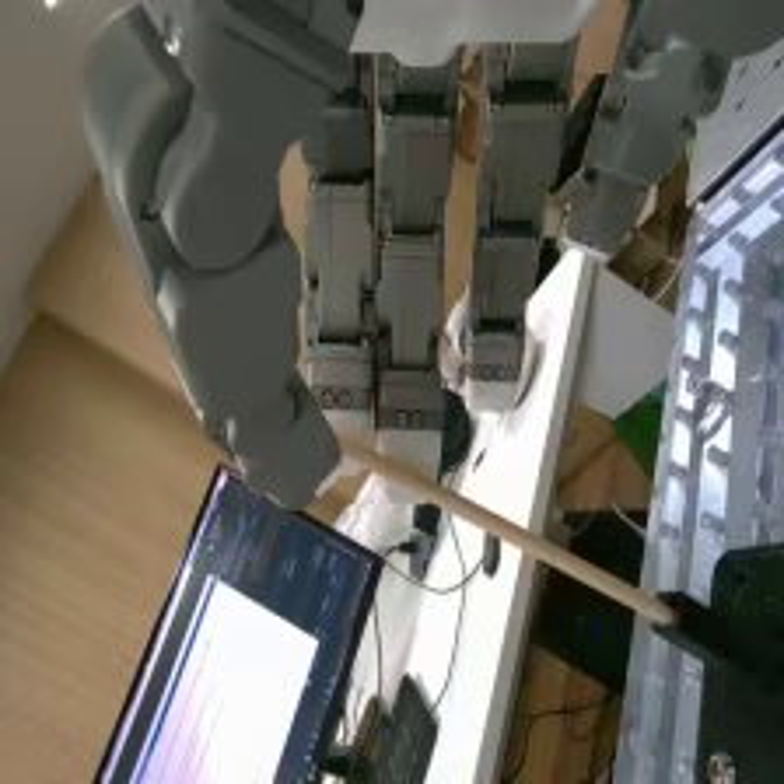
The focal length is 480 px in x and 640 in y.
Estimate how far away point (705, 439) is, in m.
0.236
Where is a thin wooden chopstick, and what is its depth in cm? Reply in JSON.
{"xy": [523, 540], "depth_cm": 15.2}
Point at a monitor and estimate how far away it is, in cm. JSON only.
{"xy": [246, 649], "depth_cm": 79.6}
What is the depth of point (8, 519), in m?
2.253
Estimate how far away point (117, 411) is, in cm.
244.7
